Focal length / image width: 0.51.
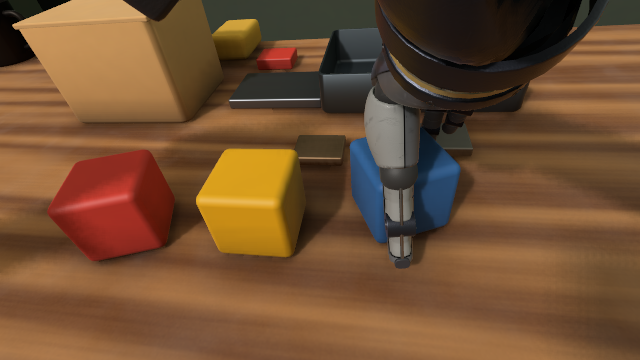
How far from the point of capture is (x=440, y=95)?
0.119 metres

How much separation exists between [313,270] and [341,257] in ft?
0.074

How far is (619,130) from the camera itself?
322 mm

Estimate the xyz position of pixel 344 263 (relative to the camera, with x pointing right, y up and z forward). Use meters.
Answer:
(0.018, -0.060, 0.238)

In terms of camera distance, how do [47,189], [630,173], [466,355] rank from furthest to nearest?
[47,189] > [630,173] > [466,355]

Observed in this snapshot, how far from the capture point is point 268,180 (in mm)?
222

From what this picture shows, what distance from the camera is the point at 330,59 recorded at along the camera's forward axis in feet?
1.441

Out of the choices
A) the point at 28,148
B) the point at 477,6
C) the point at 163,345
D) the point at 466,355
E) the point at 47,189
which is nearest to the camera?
the point at 477,6

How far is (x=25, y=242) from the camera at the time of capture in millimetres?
283

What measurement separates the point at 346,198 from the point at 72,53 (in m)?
0.342

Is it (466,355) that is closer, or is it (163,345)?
(466,355)

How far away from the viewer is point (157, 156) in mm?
363

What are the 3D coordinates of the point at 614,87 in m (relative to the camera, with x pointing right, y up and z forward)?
(0.337, 0.106, 0.381)

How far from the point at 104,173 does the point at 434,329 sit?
249 mm

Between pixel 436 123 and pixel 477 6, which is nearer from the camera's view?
pixel 477 6

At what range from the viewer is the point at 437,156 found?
0.224m

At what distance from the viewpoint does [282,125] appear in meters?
0.386

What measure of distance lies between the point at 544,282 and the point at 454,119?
126mm

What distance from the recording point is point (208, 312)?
0.720 ft

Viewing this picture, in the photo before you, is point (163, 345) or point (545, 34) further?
point (163, 345)

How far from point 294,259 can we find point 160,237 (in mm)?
106

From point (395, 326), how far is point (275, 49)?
1.484 ft

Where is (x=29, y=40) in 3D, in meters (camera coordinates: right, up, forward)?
(-0.317, 0.152, 0.363)
